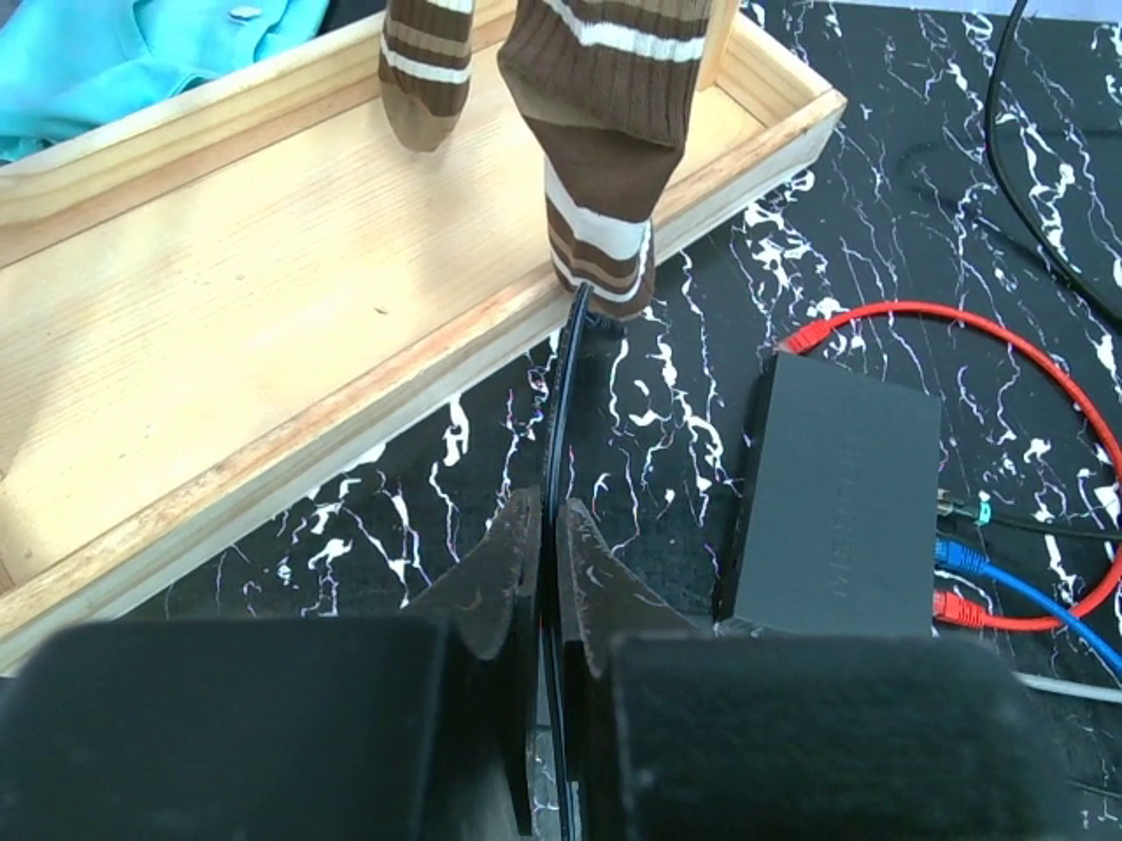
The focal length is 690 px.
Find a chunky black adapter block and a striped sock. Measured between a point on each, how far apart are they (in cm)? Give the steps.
Chunky black adapter block: at (835, 533), depth ≈ 35.1 cm
Striped sock: at (426, 34), depth ≈ 36.7 cm
Difference across the image ≈ 34.3 cm
Depth difference = 36.7 - 35.1 = 1.6 cm
Straight-line distance = √(difference across the image² + depth difference²) = √(34.3² + 1.6²) = 34.3 cm
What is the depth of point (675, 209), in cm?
39.6
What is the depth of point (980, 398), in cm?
42.5
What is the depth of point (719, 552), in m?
0.367
